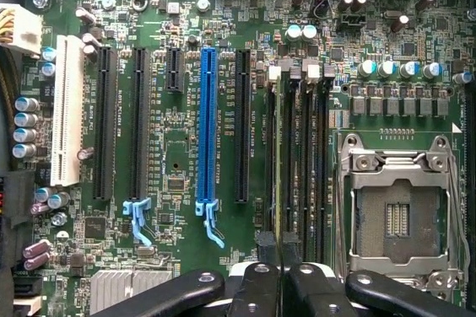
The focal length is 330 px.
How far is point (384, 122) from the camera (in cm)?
20.7
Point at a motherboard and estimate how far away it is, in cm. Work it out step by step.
Position in the image: (197, 120)
Edges: (14, 151), (466, 137)
Size in pixels = sqrt((466 - 14)**2 + (151 - 137)**2) = 452 px
Real size ~ 27.5 cm
Distance = focal length * real size / size in pixels = 330 * 27.5 / 452 = 20.1 cm
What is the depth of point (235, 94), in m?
0.201
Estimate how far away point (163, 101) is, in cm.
20.5
